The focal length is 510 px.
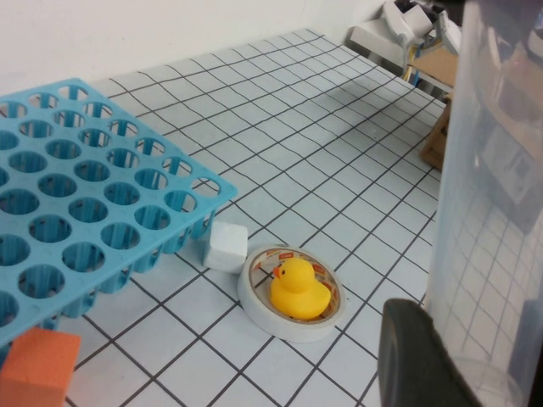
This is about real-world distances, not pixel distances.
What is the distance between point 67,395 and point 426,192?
49.4 centimetres

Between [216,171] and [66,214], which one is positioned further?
[216,171]

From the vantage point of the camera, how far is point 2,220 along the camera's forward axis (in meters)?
0.35

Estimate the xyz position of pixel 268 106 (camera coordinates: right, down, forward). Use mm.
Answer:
(-7, -142, 721)

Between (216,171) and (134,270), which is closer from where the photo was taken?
(134,270)

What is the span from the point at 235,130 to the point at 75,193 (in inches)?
11.15

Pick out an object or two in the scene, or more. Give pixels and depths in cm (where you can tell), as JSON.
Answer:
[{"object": "rack", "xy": [77, 195], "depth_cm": 39.0}, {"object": "tube", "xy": [492, 213]}]

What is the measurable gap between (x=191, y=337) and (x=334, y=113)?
18.88 inches

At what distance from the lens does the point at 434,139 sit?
2.331ft

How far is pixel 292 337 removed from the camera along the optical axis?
40.7 centimetres

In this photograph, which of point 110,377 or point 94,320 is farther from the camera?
point 94,320

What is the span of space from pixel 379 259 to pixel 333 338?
131 mm

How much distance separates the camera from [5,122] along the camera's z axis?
0.43m

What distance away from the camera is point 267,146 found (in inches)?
25.03

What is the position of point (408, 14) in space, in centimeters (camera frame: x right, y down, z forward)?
(32.6, -46.8, 125.7)

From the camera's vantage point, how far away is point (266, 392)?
0.37 m

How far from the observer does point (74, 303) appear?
351 millimetres

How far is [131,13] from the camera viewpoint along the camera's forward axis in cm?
61.3
